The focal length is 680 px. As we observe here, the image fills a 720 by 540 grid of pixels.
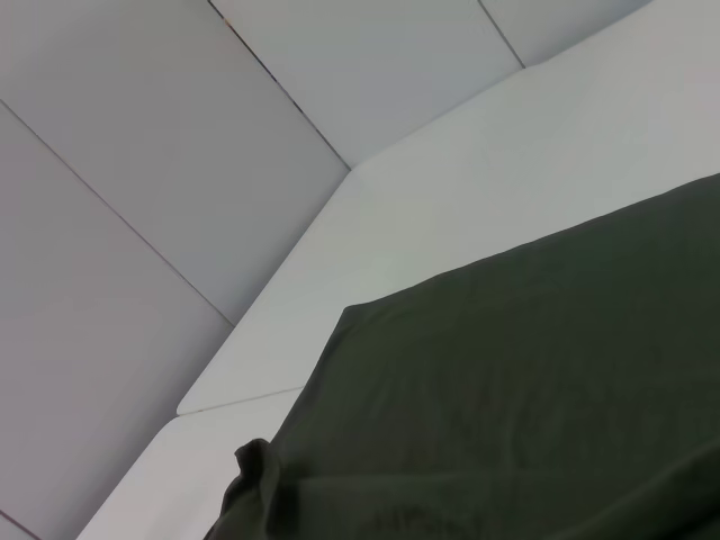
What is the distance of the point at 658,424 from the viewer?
360 millimetres

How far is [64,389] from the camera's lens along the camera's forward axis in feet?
3.042

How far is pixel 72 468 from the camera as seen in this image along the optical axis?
2.997 feet

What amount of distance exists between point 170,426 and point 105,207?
339 mm

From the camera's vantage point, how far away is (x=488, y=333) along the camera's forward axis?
1.768 ft

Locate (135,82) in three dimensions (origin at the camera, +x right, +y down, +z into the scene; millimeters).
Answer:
(-363, -298, 1080)

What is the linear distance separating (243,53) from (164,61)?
0.154 meters

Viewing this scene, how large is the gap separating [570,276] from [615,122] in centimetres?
23.0

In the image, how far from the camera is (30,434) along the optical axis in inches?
35.09

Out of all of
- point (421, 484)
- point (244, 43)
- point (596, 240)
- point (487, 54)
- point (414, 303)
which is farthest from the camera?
point (244, 43)

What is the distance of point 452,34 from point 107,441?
770mm

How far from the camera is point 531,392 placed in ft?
1.476

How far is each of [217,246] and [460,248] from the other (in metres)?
0.538

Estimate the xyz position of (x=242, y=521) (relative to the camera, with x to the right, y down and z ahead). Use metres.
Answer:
(-0.105, 0.211, 0.579)

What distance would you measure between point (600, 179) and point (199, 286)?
678 mm

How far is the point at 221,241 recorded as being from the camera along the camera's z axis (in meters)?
1.121

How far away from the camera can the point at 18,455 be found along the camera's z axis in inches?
34.54

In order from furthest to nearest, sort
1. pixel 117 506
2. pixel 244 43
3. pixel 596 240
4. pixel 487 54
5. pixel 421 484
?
pixel 244 43 > pixel 487 54 > pixel 117 506 > pixel 596 240 > pixel 421 484

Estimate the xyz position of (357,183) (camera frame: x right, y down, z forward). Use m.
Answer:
(-0.017, -0.156, 1.207)

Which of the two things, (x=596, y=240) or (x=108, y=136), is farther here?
(x=108, y=136)

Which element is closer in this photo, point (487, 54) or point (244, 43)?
point (487, 54)

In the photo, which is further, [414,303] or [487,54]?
[487,54]

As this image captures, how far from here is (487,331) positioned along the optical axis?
543 millimetres
